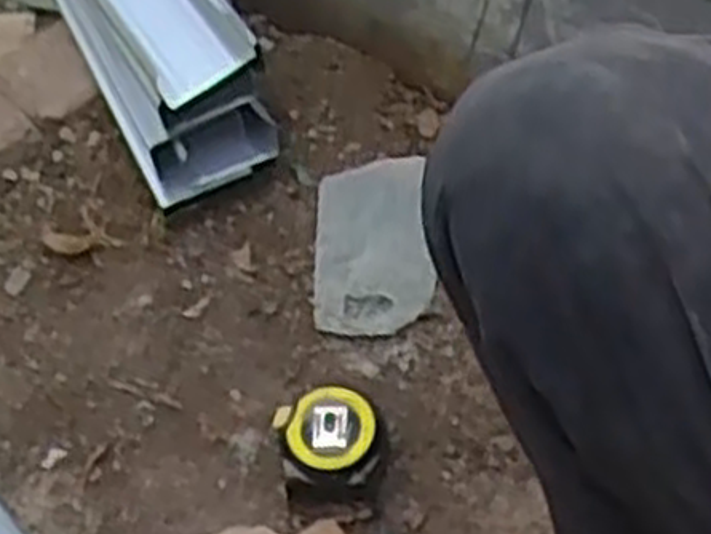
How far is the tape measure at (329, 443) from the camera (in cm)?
79.4
